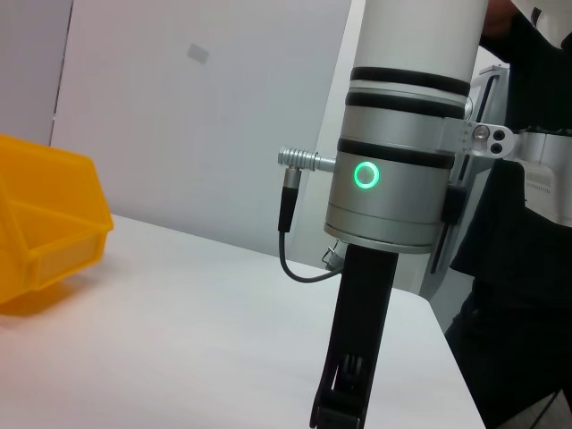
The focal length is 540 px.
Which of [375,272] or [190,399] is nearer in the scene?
[375,272]

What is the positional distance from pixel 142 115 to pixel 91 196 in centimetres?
33.0

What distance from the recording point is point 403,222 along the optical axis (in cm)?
23.3

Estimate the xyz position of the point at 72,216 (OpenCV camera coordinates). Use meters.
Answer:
(-0.200, 0.000, 0.530)

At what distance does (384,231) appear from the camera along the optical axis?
233mm

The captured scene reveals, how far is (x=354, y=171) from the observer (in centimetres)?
23.7

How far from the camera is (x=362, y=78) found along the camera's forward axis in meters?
0.23

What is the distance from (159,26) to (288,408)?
0.61m

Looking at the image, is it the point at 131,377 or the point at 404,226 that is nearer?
the point at 404,226

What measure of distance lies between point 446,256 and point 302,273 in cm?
141.4

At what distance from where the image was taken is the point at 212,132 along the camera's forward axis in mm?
822

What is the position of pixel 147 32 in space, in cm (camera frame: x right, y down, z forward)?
(-19.3, -27.1, 80.4)

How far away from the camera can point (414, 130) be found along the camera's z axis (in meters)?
0.23

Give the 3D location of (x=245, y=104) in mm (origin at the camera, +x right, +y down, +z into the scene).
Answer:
(-51, -168, 812)

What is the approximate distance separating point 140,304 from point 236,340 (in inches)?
4.00

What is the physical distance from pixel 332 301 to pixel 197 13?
45.8 centimetres

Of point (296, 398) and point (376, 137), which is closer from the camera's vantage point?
point (376, 137)

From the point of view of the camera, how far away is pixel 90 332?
17.40 inches

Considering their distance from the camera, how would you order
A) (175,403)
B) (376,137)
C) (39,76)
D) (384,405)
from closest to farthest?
(376,137)
(175,403)
(384,405)
(39,76)

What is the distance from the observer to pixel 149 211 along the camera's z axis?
848 millimetres

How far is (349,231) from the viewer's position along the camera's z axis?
9.39 inches

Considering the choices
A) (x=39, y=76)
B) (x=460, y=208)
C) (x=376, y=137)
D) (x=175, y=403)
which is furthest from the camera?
(x=460, y=208)

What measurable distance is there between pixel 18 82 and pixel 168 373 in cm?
50.8
